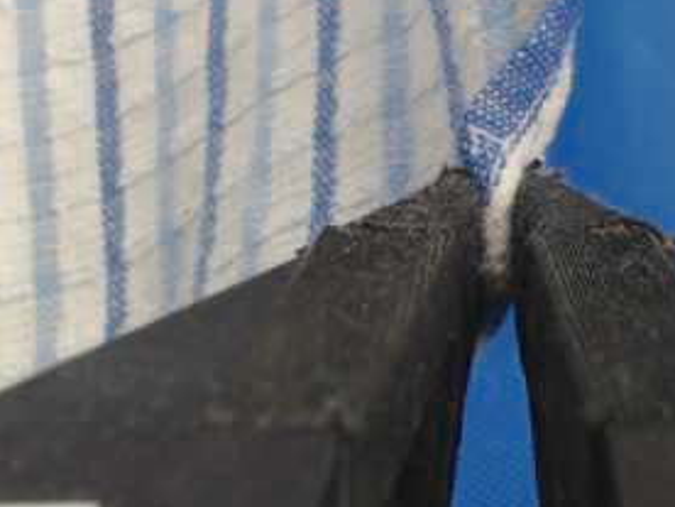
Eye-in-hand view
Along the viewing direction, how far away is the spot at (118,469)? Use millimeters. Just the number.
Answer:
92
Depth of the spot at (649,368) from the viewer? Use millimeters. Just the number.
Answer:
102
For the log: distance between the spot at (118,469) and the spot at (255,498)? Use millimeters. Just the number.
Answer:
9
